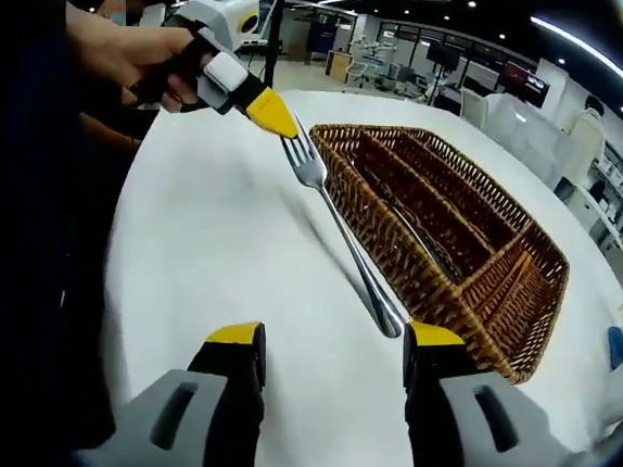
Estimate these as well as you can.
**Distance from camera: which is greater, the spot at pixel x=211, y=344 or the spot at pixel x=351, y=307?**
It would be the spot at pixel x=351, y=307.

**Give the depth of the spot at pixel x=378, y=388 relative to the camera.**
Maybe 15.5 cm.

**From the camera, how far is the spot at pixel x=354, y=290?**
About 24.0 cm from the camera.

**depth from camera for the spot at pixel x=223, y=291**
It's roughly 24.6 cm from the lens.

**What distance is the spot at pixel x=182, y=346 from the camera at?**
It's 18.9 cm away.

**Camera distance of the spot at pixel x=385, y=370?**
Roughly 16.7 cm.

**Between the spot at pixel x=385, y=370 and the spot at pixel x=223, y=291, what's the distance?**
I'd say 19.1 cm.

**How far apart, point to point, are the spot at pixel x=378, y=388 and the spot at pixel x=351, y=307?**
~8.9 cm

